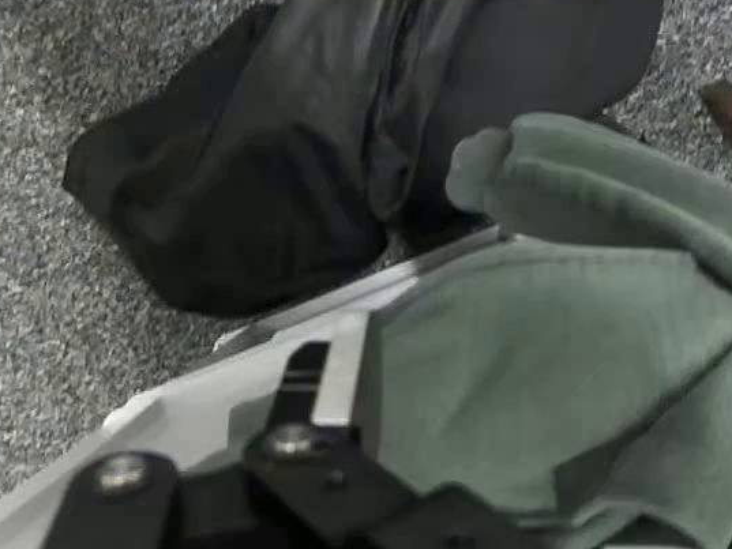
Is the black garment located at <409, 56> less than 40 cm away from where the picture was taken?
No.
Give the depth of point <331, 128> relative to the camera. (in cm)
Approximately 78.3 cm.
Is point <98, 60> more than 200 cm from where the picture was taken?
No.
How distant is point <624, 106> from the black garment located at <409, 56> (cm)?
roughly 29.0 cm
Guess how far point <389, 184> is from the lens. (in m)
That's 0.819 m.
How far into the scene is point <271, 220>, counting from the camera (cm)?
Depth: 85.8 cm.
